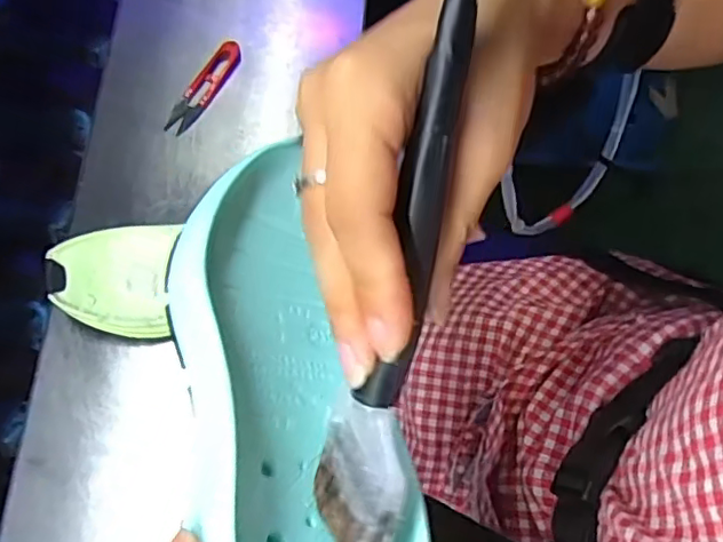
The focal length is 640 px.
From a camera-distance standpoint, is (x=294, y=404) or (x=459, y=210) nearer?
(x=459, y=210)

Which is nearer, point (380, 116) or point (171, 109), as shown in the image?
point (380, 116)

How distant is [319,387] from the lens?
231mm

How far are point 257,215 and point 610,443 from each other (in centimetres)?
21.5

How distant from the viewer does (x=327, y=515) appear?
199mm

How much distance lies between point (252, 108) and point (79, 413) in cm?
29.6

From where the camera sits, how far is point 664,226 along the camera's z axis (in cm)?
124.0

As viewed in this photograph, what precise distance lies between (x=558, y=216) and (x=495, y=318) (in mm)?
101

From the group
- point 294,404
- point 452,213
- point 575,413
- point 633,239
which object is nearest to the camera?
point 452,213

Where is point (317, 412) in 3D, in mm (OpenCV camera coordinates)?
(-15, 49, 223)

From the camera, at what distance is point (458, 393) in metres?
0.47

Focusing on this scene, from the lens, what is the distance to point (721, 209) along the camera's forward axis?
3.921 ft

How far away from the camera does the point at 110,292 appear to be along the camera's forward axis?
498 mm

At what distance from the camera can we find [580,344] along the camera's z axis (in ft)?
1.39

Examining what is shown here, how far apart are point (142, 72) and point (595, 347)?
0.46 m

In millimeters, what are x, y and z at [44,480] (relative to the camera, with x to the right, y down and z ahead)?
(-237, 156, 480)

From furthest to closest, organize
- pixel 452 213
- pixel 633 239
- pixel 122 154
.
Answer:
1. pixel 633 239
2. pixel 122 154
3. pixel 452 213

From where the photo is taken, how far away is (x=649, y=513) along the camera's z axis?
0.919 feet

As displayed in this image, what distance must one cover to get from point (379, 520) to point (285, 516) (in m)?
0.03

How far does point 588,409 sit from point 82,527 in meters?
0.37

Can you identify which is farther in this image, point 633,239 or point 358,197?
point 633,239

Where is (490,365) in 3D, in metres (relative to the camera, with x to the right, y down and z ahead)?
(0.094, 0.069, 0.468)

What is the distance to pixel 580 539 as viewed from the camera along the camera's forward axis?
12.81 inches
